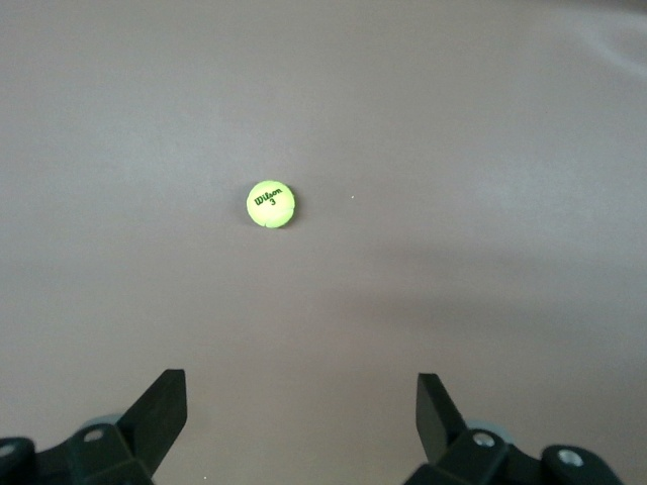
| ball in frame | yes |
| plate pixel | plate not found |
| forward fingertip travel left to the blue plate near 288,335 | not found |
